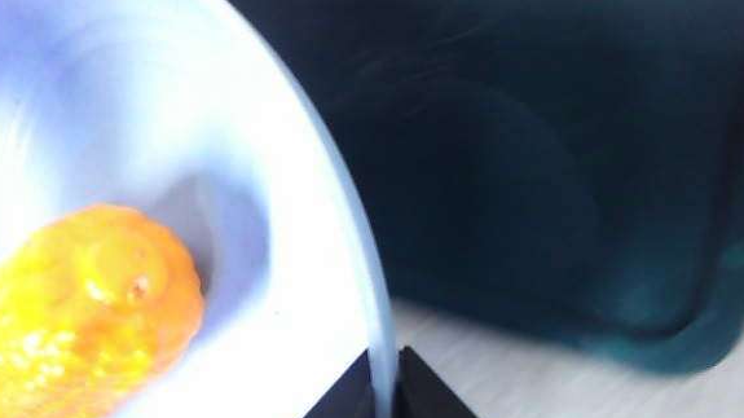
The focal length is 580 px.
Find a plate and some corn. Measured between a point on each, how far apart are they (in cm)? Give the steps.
Plate: pixel (258, 175), depth ~ 14.7 cm
Corn: pixel (73, 331), depth ~ 13.1 cm
Offset across the image ~ 5.2 cm
Depth offset = 14.7 - 13.1 = 1.6 cm
Total distance = sqrt(offset across the image**2 + depth offset**2) = sqrt(5.2**2 + 1.6**2) = 5.4 cm
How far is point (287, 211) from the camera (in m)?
0.144
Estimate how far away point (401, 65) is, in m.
0.207
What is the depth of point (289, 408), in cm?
15.7
